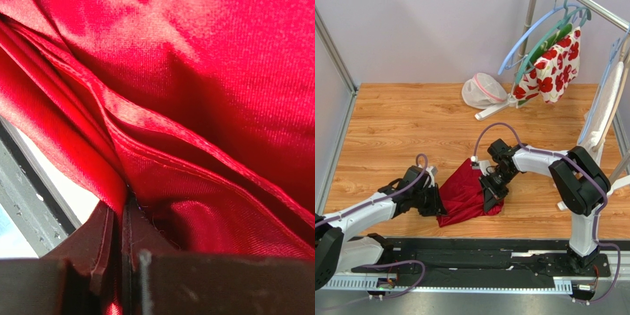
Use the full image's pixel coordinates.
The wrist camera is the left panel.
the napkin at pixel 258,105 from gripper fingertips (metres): 0.083
